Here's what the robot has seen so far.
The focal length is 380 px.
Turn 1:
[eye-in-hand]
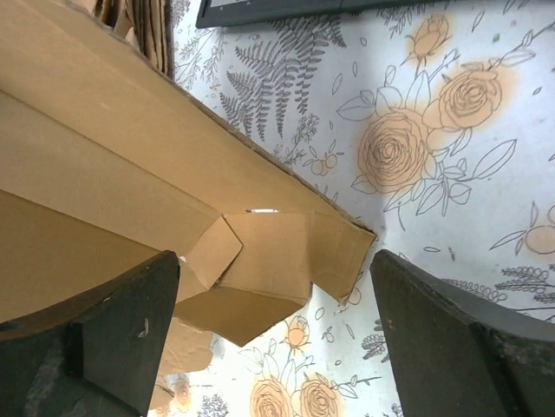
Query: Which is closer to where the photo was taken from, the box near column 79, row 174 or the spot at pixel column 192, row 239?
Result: The box near column 79, row 174.
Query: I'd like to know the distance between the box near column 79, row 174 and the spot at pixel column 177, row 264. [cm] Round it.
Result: Roughly 10 cm.
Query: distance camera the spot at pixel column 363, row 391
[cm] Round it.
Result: Roughly 19 cm.
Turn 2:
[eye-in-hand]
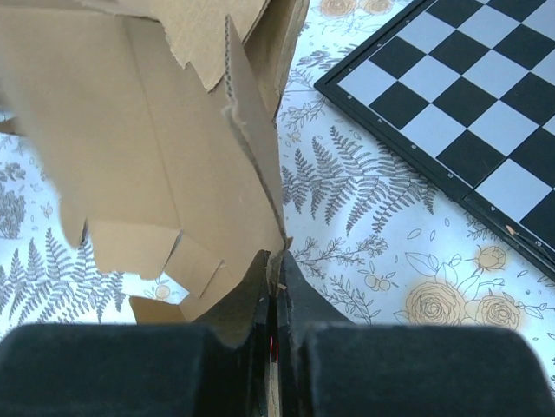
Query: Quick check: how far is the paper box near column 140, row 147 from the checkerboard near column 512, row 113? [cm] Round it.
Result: Roughly 28 cm.
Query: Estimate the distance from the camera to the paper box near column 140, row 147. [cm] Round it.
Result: Roughly 27 cm.
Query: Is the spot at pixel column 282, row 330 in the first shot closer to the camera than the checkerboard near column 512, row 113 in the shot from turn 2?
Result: Yes.
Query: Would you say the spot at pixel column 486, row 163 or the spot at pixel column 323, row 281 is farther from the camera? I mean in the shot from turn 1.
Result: The spot at pixel column 323, row 281.
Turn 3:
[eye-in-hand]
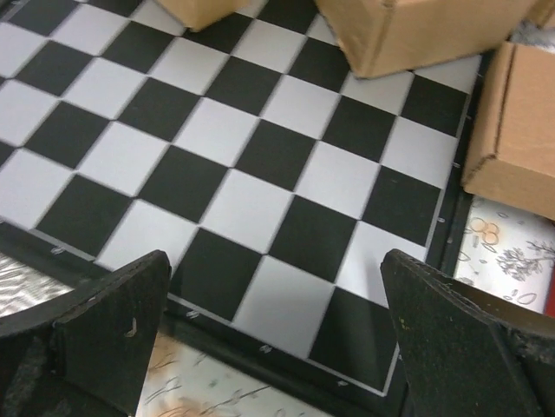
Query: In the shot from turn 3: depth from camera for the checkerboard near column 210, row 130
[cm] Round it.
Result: Roughly 21 cm.
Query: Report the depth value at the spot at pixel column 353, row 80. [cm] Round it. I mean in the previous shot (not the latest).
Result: Roughly 33 cm.
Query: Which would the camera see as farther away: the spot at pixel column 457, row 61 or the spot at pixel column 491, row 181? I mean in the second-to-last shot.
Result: The spot at pixel column 457, row 61.
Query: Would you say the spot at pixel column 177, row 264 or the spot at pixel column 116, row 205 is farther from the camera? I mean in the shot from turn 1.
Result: The spot at pixel column 116, row 205.
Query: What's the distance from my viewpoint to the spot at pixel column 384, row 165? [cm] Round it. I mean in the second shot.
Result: Roughly 31 cm.
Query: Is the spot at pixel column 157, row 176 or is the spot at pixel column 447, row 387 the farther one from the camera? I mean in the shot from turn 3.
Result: The spot at pixel column 157, row 176.
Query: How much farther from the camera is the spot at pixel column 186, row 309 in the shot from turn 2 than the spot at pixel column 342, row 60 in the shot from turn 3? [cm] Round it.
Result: 7 cm.
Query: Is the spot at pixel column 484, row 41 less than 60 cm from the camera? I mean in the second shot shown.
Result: Yes.
